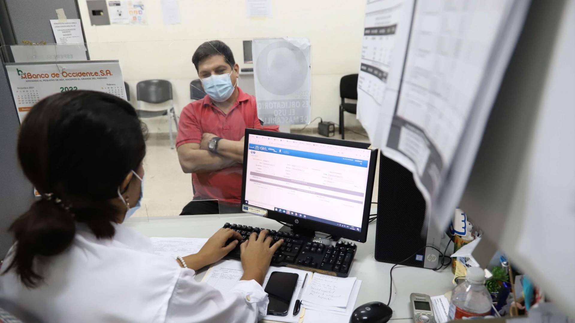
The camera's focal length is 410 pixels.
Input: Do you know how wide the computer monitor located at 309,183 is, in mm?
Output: Roughly 424 mm.
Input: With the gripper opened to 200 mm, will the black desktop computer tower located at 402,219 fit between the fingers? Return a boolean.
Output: True
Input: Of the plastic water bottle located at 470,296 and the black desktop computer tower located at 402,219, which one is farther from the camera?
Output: The black desktop computer tower.
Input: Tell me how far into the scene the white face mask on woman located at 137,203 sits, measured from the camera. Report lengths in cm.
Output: Roughly 111.1 cm.
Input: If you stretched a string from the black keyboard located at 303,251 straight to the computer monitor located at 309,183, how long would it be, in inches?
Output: Roughly 8.7 in.
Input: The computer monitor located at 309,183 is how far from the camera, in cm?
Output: Roughly 131.0 cm.
